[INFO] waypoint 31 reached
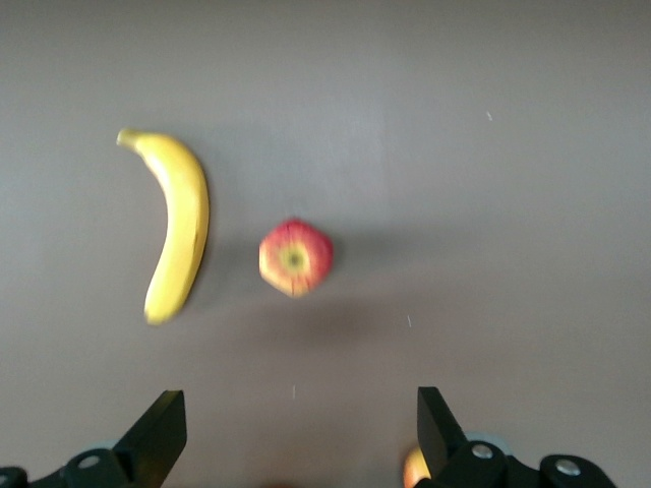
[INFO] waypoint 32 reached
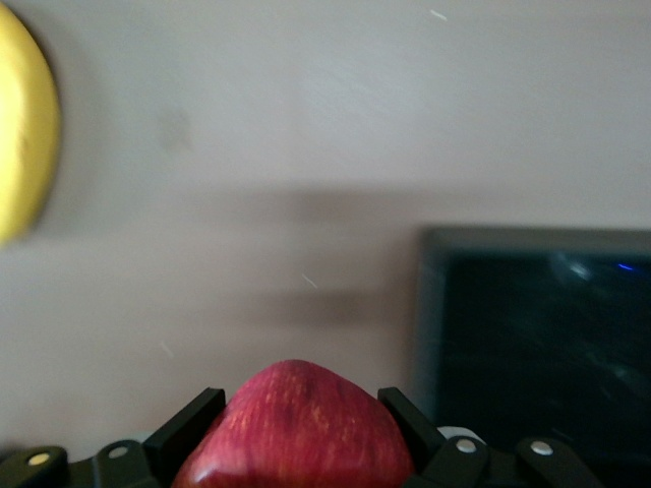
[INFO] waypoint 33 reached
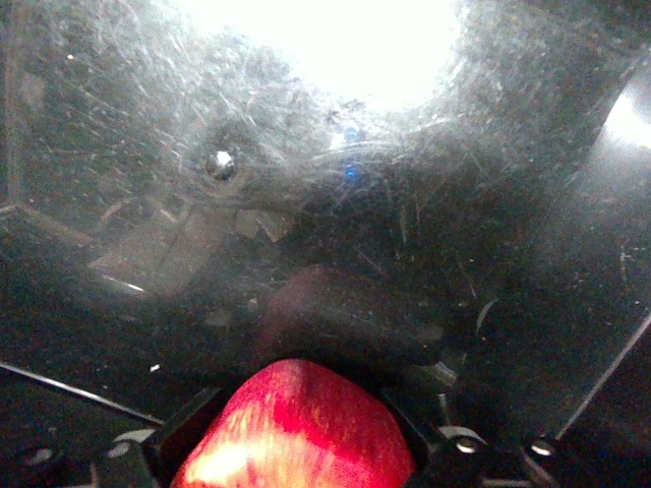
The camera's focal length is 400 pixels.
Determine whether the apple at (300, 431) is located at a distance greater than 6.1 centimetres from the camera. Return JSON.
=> {"value": true}
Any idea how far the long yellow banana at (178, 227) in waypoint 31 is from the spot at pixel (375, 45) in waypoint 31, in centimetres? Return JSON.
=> {"value_cm": 25.4}
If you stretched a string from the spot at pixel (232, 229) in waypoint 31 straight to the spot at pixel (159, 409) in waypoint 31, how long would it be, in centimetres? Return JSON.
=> {"value_cm": 28.3}
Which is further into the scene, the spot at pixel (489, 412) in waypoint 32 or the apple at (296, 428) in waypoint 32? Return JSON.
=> {"value": "spot at pixel (489, 412) in waypoint 32"}
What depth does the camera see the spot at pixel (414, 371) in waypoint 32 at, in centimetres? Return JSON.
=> {"value_cm": 35.5}
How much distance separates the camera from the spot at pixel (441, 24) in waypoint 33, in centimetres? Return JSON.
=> {"value_cm": 10.4}
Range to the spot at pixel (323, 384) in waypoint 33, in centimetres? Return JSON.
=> {"value_cm": 12.3}
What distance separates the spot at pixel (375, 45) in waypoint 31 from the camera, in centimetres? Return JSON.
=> {"value_cm": 37.1}
